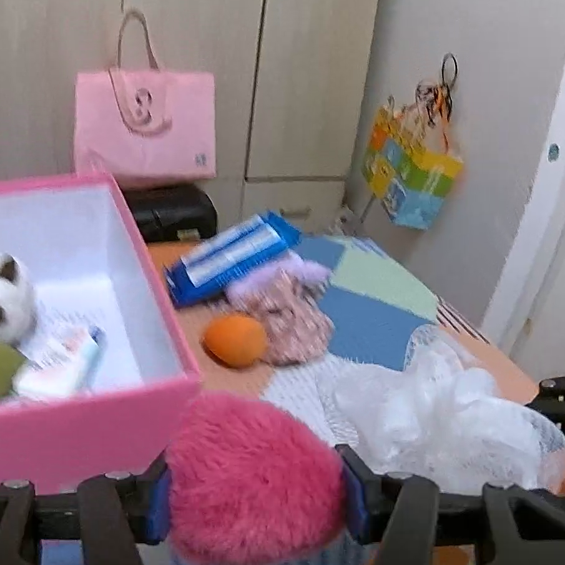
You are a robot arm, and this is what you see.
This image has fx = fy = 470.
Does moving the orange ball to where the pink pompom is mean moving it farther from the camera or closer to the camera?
closer

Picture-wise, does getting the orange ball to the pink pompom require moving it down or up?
down

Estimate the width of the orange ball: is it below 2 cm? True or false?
false

